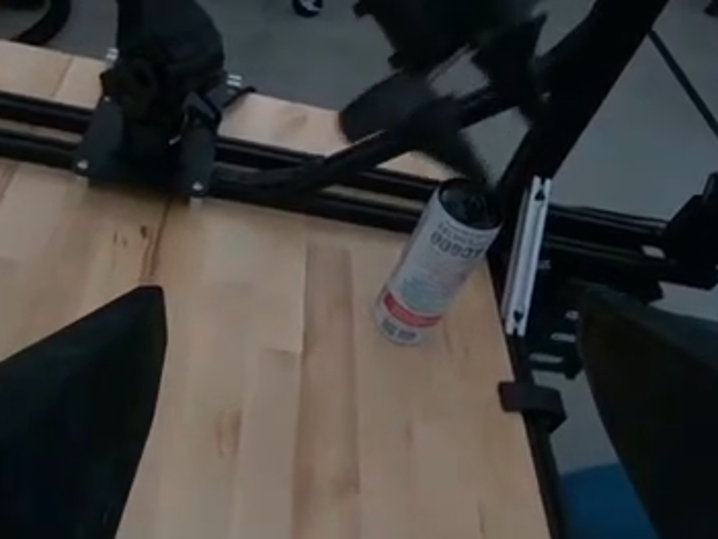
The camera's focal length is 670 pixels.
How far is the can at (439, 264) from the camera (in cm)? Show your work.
Actual size ≈ 5.2 cm
Edge pixels: (407, 246), (464, 279)
Apparent size = √((464 - 407)² + (279 - 246)²) = 66 px
Distance = focal length × actual size / apparent size = 670 × 5.2 / 66 = 52.8 cm
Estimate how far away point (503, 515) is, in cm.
50.6
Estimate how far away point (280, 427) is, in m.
0.507
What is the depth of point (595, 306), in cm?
10.3
